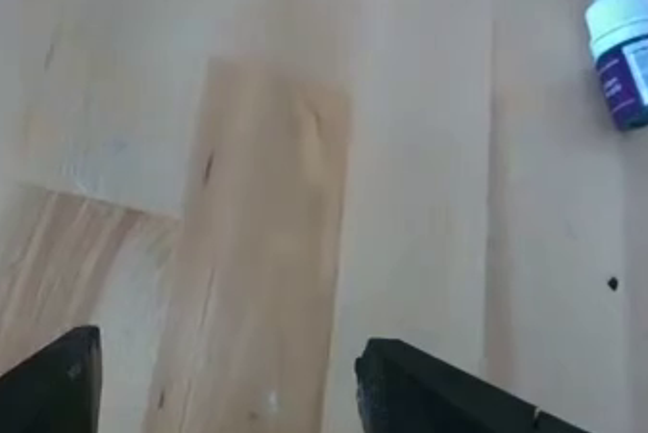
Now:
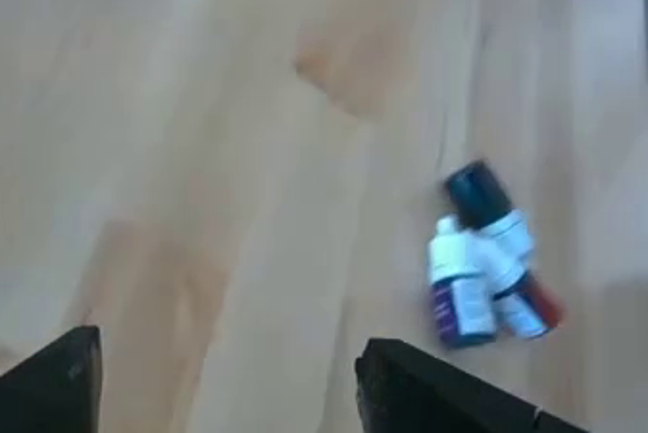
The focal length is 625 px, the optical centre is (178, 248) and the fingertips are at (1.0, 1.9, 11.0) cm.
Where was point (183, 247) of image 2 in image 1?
[294, 73]
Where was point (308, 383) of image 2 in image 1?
[465, 193]
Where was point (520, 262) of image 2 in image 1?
out of view
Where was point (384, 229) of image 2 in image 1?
[528, 9]
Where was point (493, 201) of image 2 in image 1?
out of view
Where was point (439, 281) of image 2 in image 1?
[605, 53]
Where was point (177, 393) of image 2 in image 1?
[321, 227]
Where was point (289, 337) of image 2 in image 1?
[434, 150]
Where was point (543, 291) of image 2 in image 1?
out of view
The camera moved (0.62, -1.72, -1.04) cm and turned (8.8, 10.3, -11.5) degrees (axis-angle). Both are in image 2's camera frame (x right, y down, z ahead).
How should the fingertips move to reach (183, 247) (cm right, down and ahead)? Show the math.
Same point in image 1: (294, 73)
Lens distortion: small
Corrected for the turn = (294, 73) rotated by (-8.8, -10.3, 11.5) degrees = (201, 189)
Disparity in y = 189 - 247 = -58 px
Pixels from centre = 189 - 248 = -59 px
Depth = (focal length · move down - pixels from centre · move ahead) / disparity = (625 · (-1.72) - (-59) · (-1.04)) / (-58) = (-1075 - 61.36) / (-58) = -1136.36 / (-58) = 19.6 cm
Right of the camera = (x - centre x) · depth / focal length = (183 - 178) · 19.6 / 625 = 0.2 cm
Down from the camera = (y - centre y) · depth / focal length = (247 - 248) · 19.6 / 625 = 0.0 cm
From the fingertips = (right, down, depth) - fingertips = (0.2, 0.0, 19.6) - (1.0, 1.9, 11.0) = (-0.8, -1.9, 8.6) cm
Between the fingers? no
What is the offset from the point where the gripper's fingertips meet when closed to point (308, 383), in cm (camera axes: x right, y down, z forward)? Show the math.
Same point in image 1: (465, 193)
Lens distortion: small
Corrected for the turn = (465, 193) rotated by (-8.8, -10.3, 11.5) degrees = (335, 333)
Disparity in y = 333 - 383 = -50 px
Pixels from centre = 333 - 248 = 85 px
Depth = (focal length · move down - pixels from centre · move ahead) / disparity = (625 · (-1.72) - 85 · (-1.04)) / (-50) = (-1075 - (-88.4)) / (-50) = -986.6 / (-50) = 19.7 cm
Right of the camera = (x - centre x) · depth / focal length = (308 - 178) · 19.7 / 625 = 4.1 cm
Down from the camera = (y - centre y) · depth / focal length = (383 - 248) · 19.7 / 625 = 4.3 cm
From the fingertips = (right, down, depth) - fingertips = (4.1, 4.3, 19.7) - (1.0, 1.9, 11.0) = (3.1, 2.4, 8.7) cm
Between the fingers? no
